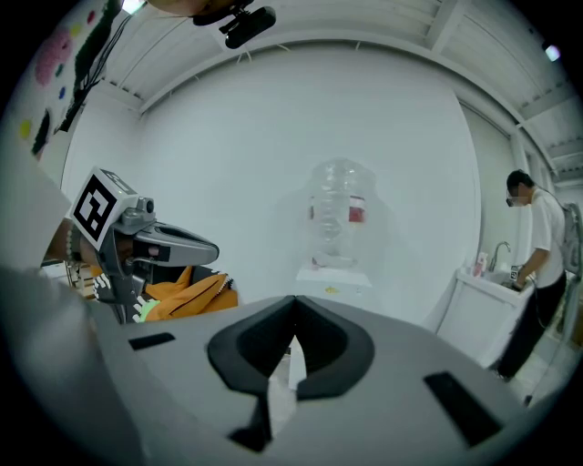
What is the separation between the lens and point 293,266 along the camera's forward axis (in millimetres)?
801

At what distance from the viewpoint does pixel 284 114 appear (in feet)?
2.50

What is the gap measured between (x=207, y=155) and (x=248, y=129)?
384 mm

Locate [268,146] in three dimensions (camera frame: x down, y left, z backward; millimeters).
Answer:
(-541, 179, -794)

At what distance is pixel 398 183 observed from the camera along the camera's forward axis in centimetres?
66.8

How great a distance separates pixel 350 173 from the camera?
1.663 ft

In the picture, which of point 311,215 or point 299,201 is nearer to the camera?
point 311,215

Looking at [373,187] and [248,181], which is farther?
[248,181]

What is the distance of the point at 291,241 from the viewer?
79.3cm

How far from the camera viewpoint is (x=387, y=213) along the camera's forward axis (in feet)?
2.28

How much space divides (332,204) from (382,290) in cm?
64.2

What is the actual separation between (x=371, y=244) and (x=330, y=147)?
611mm

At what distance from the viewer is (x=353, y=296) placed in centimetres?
47.1

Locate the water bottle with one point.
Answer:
(337, 197)

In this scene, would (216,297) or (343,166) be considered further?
(216,297)

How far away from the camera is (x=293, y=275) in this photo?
80.6 cm

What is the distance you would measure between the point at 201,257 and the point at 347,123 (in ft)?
3.25

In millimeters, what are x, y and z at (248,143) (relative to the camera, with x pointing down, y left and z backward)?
(-601, 328, -819)
